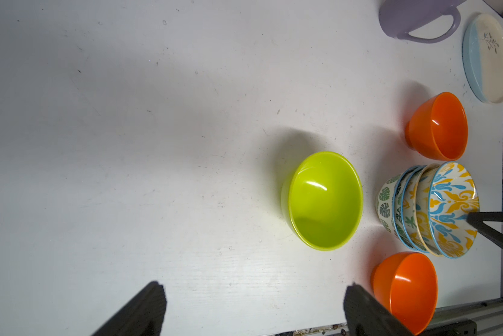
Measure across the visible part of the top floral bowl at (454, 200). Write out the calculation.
Real size ~ 12.3 cm
Opposite edges: (452, 161), (454, 257)
Apparent size = sqrt((454 - 452)**2 + (257 - 161)**2) = 96 px
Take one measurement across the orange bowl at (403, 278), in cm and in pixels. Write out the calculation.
Real size ~ 10.5 cm
Opposite edges: (383, 260), (435, 309)
Apparent size = sqrt((435 - 383)**2 + (309 - 260)**2) = 71 px
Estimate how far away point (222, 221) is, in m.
0.253
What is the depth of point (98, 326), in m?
0.204
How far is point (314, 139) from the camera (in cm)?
30.9
